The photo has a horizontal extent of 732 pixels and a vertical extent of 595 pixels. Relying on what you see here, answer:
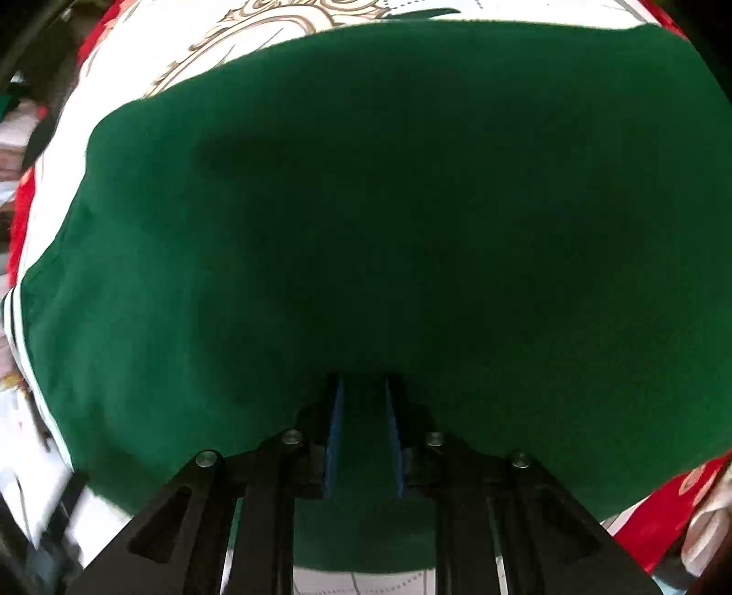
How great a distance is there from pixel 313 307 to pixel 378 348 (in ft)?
0.095

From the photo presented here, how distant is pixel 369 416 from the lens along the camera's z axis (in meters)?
0.109

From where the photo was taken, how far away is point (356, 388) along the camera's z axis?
0.107 metres

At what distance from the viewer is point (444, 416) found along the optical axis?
0.357 feet

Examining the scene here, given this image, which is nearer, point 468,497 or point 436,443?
point 468,497

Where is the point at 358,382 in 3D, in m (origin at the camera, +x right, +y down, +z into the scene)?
(-0.003, 0.030, 0.107)

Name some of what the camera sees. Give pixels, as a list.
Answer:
- garment [389, 206]

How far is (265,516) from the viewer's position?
0.042 m

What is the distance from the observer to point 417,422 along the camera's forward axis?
85mm

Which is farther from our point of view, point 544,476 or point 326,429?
point 326,429

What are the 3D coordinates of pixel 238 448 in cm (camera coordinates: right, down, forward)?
(-6.2, 6.8, 11.1)

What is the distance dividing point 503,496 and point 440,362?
0.194 ft

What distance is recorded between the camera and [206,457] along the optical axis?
5.9cm

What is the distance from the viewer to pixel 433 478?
63 mm

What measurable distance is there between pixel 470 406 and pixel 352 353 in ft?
0.182

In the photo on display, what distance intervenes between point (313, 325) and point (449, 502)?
0.076 meters

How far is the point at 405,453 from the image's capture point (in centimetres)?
7.2

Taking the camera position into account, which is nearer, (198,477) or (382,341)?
(198,477)
